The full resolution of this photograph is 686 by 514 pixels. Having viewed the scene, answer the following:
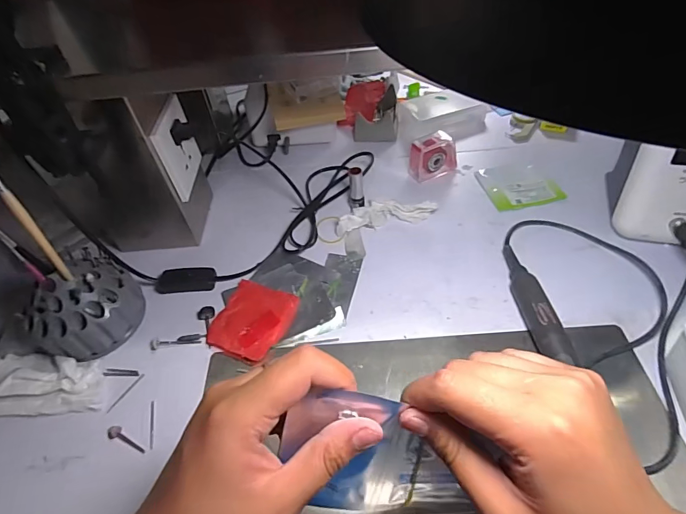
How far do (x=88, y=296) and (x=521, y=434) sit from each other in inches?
15.24

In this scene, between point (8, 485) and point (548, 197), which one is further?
point (548, 197)

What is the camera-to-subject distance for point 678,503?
0.30m

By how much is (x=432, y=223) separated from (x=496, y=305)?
0.13 metres

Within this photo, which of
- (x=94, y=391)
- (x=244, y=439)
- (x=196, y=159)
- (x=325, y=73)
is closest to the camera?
(x=244, y=439)

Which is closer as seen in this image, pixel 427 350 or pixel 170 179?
pixel 427 350

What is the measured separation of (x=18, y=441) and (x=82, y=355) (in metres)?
0.08

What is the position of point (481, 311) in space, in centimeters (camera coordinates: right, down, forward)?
(14.0, 5.5, 42.0)

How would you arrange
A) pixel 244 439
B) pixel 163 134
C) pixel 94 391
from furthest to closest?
pixel 163 134 > pixel 94 391 > pixel 244 439

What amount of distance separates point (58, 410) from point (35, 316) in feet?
0.29

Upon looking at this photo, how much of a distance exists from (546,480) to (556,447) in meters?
0.01

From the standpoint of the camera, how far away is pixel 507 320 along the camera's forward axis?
411 millimetres

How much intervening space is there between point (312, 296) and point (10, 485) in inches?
11.84

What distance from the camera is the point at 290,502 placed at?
20.5 cm

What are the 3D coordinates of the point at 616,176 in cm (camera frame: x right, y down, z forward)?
(33.2, -9.7, 50.3)

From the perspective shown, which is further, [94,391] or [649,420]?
[94,391]

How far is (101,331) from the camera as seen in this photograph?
40.1 centimetres

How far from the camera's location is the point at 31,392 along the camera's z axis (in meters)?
0.39

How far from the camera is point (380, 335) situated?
1.357ft

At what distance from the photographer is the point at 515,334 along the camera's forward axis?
0.40 metres

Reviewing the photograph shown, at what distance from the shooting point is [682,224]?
1.360 feet

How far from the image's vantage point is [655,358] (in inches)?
14.54

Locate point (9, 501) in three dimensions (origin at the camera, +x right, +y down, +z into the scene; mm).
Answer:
(-272, 200, 339)
